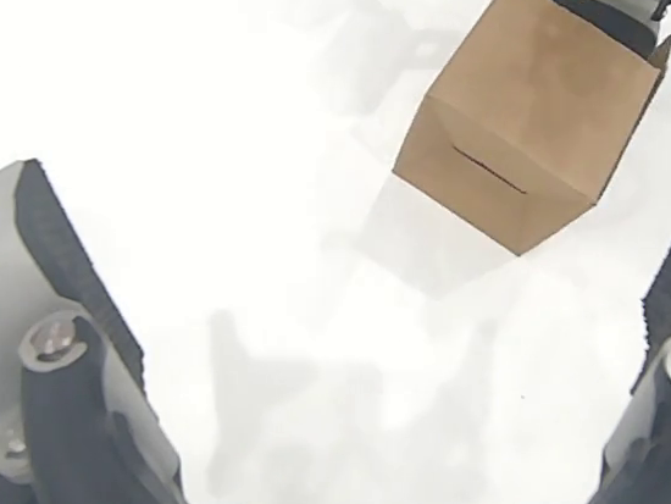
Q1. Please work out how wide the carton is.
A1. Approximately 8.1 centimetres

